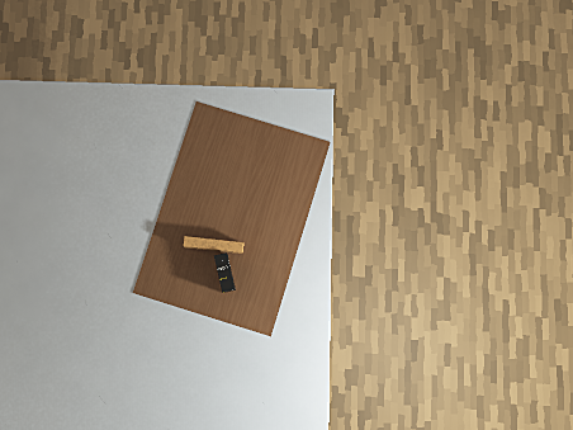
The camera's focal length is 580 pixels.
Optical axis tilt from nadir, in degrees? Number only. 9
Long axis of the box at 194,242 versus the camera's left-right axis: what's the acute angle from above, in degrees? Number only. 6
